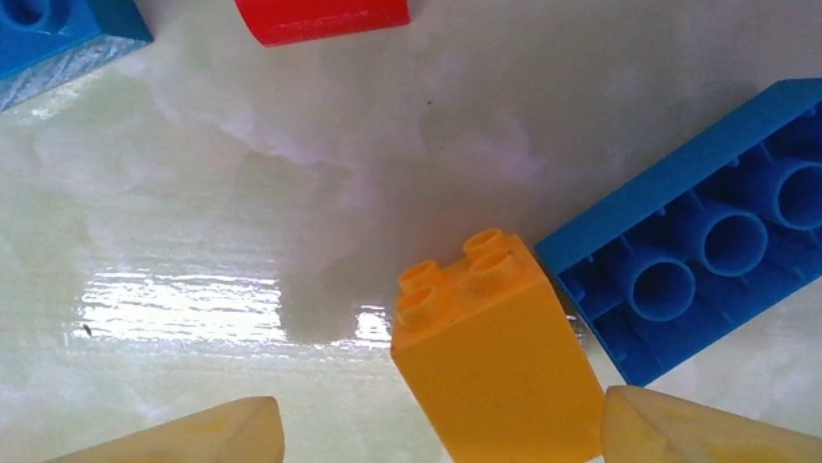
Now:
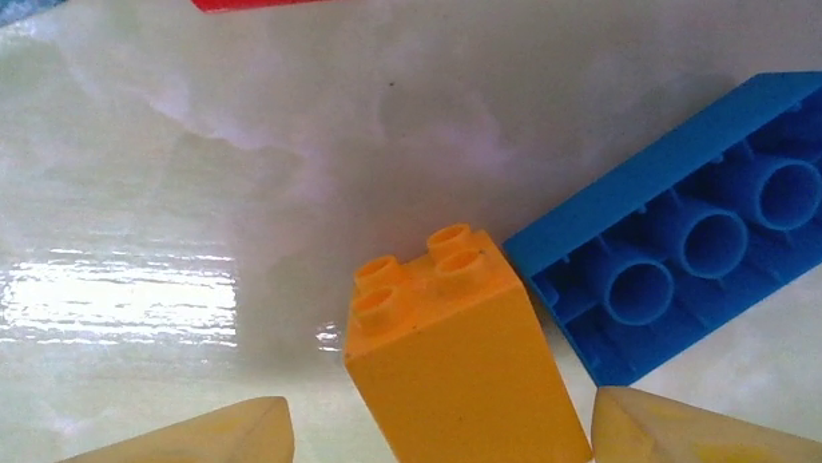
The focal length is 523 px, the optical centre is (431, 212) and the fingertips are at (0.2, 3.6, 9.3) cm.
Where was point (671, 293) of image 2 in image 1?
[693, 291]
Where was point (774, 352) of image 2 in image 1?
[812, 351]
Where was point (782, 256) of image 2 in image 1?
[805, 254]
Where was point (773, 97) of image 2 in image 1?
[789, 103]
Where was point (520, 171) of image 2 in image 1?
[551, 180]
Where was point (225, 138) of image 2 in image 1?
[283, 155]
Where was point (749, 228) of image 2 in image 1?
[768, 227]
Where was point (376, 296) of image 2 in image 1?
[417, 295]
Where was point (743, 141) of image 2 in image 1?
[760, 145]
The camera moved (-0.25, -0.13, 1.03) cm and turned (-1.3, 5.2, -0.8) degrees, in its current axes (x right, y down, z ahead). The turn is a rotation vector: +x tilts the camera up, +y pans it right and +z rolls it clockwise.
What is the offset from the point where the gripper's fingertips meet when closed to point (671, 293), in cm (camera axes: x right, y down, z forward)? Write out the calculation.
Same point in image 1: (693, 291)
Lens distortion: small
Corrected for the turn = (693, 291) rotated by (1.3, -5.2, 0.8) degrees = (634, 279)
Shift in x = 634 - 671 = -37 px
Pixels from centre = 634 - 431 = 203 px
Depth = (focal length * move right - pixels from centre * move ahead) / shift = (523 * (-0.25) - 203 * 1.03) / (-37) = (-130.75 - 209.09) / (-37) = -339.84 / (-37) = 9.2 cm
Right of the camera = (x - centre x) * depth / focal length = (671 - 431) * 9.2 / 523 = 4.2 cm
Down from the camera = (y - centre y) * depth / focal length = (293 - 212) * 9.2 / 523 = 1.4 cm
Offset = (right, down, depth) - fingertips = (4.2, 1.4, 9.2) - (0.2, 3.6, 9.3) = (4.0, -2.2, -0.1) cm
Between the fingers? no
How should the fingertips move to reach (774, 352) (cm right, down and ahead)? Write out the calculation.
Same point in image 1: (812, 351)
Lens distortion: small
Corrected for the turn = (812, 351) rotated by (1.3, -5.2, 0.8) degrees = (740, 335)
Shift in x = 740 - 774 = -34 px
Pixels from centre = 740 - 431 = 309 px
Depth = (focal length * move right - pixels from centre * move ahead) / shift = (523 * (-0.25) - 309 * 1.03) / (-34) = (-130.75 - 318.27) / (-34) = -449.02 / (-34) = 13.2 cm
Right of the camera: about 8.8 cm
Down from the camera: about 3.6 cm
Offset = (right, down, depth) - fingertips = (8.8, 3.6, 13.2) - (0.2, 3.6, 9.3) = (8.6, 0.0, 3.9) cm
Between the fingers? no
